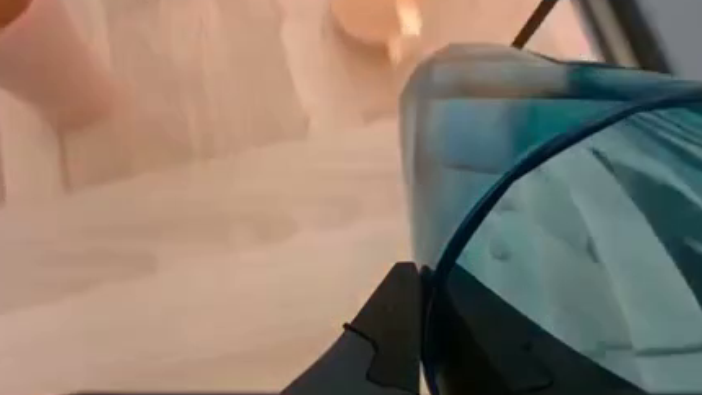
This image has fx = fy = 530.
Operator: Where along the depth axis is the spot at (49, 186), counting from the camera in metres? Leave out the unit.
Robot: 0.410
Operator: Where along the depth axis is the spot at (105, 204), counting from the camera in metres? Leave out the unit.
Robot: 0.363
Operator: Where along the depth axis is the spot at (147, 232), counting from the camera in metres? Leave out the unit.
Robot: 0.359
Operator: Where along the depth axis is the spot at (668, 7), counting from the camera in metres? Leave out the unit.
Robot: 1.251
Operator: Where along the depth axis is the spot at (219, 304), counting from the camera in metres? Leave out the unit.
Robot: 0.348
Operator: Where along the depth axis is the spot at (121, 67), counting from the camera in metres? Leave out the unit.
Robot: 0.441
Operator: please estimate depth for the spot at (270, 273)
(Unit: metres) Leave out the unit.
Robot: 0.355
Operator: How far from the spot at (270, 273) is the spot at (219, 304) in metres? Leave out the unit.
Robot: 0.038
